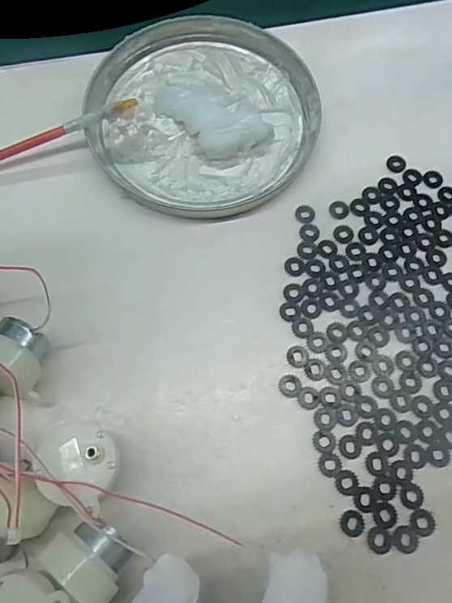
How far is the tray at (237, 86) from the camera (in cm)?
27.4
